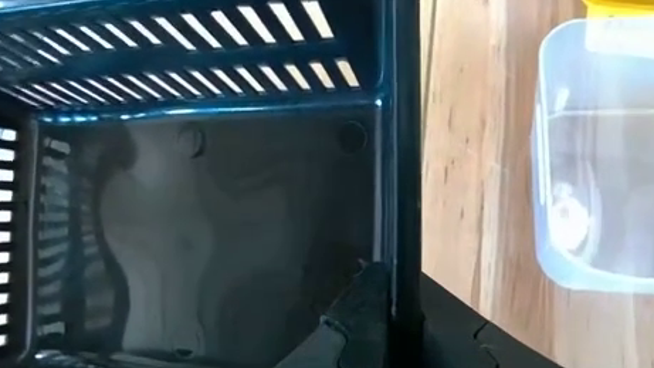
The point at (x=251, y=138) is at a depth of 19 cm.
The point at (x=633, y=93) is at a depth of 30 cm.
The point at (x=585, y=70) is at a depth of 29 cm.
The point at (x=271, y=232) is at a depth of 18 cm.
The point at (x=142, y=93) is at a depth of 19 cm.
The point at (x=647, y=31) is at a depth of 26 cm.
